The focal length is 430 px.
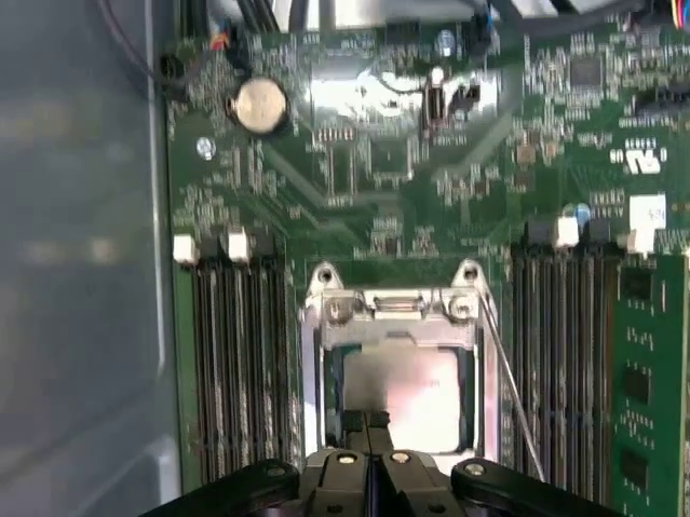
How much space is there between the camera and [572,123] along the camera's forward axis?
16.1 centimetres

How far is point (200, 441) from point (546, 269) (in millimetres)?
153

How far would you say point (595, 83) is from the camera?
0.524ft

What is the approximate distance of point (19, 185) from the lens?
103mm

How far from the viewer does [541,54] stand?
16.1 centimetres

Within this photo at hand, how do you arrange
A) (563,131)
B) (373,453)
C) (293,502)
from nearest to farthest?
(293,502) → (373,453) → (563,131)

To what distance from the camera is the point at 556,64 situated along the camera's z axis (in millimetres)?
161

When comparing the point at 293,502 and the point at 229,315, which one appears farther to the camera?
the point at 229,315

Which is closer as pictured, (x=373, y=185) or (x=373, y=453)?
(x=373, y=453)

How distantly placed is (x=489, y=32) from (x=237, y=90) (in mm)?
96

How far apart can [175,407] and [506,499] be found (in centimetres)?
13.2

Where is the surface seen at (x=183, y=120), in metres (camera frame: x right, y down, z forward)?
(-0.065, -0.055, 0.171)

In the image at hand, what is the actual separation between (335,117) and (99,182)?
0.086 metres

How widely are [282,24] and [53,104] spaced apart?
0.102 metres

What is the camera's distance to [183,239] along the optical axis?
6.04 inches

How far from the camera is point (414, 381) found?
0.524ft

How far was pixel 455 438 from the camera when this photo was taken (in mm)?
160

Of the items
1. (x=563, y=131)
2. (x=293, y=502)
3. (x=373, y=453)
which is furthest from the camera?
(x=563, y=131)

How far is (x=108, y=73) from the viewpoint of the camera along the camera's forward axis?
0.139 m

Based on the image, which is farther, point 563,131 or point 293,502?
point 563,131

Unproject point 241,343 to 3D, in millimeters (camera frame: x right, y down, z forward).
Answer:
(-41, 34, 170)

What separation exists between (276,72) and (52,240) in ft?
0.333

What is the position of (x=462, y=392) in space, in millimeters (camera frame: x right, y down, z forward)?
(44, 50, 160)
